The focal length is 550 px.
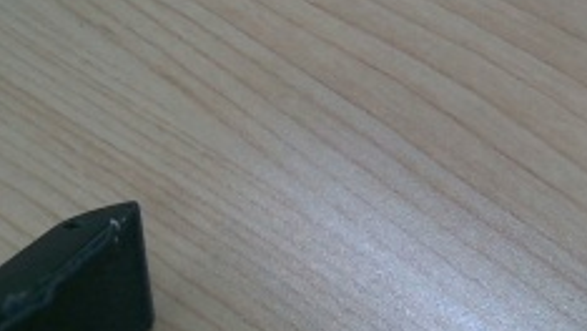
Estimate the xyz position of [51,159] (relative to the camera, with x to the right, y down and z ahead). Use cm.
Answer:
(-4.9, -0.1, 12.0)

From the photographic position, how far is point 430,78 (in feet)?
0.389

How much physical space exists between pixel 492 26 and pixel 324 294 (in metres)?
0.074

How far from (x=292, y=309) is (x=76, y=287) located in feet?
0.134

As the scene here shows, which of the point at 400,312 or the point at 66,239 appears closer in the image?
the point at 66,239

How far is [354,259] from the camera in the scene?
0.101 m

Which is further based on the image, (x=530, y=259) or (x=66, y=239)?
(x=530, y=259)

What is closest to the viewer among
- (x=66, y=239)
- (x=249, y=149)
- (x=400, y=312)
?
(x=66, y=239)

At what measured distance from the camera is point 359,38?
126 mm

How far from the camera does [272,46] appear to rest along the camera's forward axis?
5.03 inches

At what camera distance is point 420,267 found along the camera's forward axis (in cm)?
9.8

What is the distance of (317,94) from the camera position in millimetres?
120

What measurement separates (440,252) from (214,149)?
0.166 ft

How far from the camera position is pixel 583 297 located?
9.1 cm

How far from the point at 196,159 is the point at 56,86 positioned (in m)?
0.039

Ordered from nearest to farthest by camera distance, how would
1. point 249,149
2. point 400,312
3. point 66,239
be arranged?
1. point 66,239
2. point 400,312
3. point 249,149

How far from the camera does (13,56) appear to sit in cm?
13.5

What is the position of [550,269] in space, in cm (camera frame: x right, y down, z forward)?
(4.7, 1.9, 9.5)

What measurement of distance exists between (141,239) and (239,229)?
2.6 centimetres

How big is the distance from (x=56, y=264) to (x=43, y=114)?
0.223 feet

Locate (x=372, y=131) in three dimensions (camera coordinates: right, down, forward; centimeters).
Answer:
(1.7, -0.7, 11.4)

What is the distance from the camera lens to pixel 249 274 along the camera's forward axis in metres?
0.102

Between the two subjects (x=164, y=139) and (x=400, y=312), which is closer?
(x=400, y=312)
